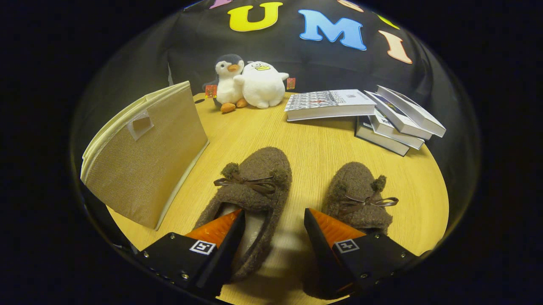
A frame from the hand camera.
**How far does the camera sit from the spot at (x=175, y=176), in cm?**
21.3 cm from the camera.

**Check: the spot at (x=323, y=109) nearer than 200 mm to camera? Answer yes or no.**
No.

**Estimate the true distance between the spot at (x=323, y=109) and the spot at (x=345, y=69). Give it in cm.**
approx 47.2 cm

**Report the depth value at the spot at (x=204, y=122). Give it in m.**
Estimated at 0.399 m.

